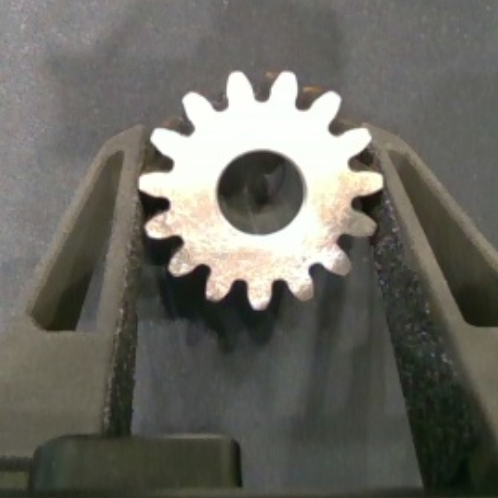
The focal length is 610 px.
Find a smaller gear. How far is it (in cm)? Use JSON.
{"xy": [262, 184], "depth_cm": 11.9}
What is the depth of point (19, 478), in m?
0.06
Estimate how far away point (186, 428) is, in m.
0.14
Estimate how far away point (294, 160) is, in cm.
10.2
